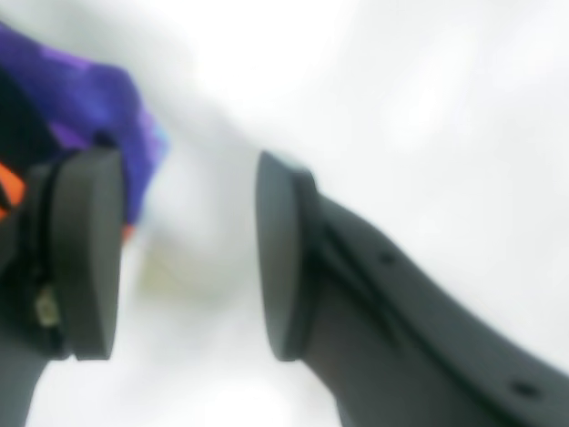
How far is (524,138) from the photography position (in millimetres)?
156

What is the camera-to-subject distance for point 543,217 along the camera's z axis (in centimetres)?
15.6

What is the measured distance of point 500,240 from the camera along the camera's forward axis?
15.6cm

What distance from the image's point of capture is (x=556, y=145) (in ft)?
0.51

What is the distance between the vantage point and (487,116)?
15.6 cm
